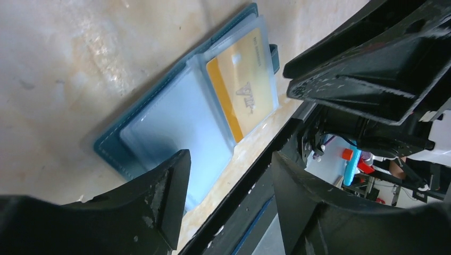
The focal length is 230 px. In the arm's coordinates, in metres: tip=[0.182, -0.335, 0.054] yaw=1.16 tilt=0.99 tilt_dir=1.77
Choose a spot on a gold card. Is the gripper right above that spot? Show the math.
Gold card: pixel (237, 69)
Spot straight below the gripper: (197, 145)
Error right in the picture ~ 0.038 m
Error up in the picture ~ 0.049 m
Picture right, in the arm's axes = (cos(yaw), sin(yaw)) = (cos(1.16), sin(1.16)) = (0.399, 0.917)
Picture up, in the arm's axes = (-sin(yaw), cos(yaw)) = (-0.917, 0.399)
Move = error right * picture right + error up * picture up = 0.038 * (0.399, 0.917) + 0.049 * (-0.917, 0.399) = (-0.030, 0.054) m
Target = tip + move = (0.182, -0.335) + (-0.030, 0.054) = (0.152, -0.281) m
Distance to move = sqrt((-0.030)**2 + 0.054**2) = 0.062 m
Lined up (within 0.02 m)? 0.062 >= 0.02, so no
